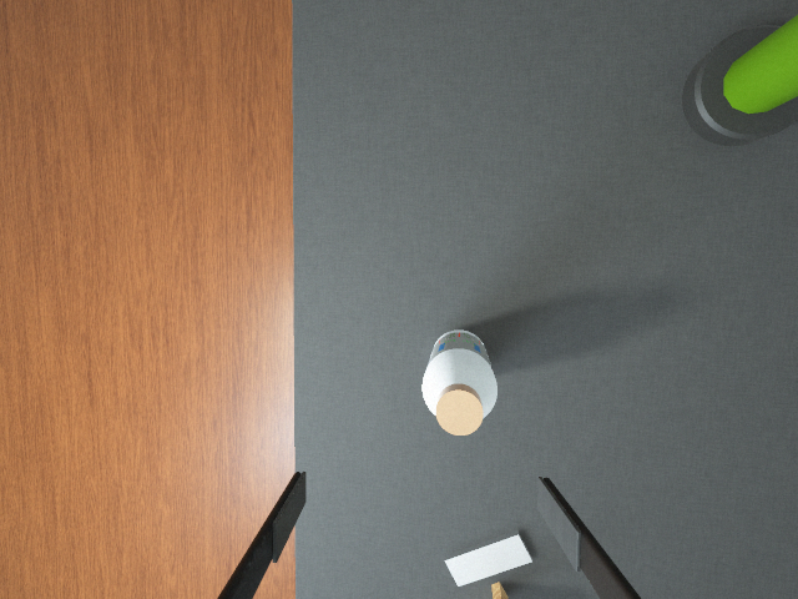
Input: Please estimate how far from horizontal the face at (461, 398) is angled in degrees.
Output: 1
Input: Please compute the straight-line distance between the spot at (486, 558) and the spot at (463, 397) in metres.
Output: 0.268
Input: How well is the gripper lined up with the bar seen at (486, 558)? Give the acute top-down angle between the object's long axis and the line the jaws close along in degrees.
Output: 29
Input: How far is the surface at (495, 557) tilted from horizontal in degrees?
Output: 0
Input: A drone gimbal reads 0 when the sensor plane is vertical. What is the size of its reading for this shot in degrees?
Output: 79
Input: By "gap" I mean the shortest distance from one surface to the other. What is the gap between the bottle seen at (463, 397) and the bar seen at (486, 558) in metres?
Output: 0.167
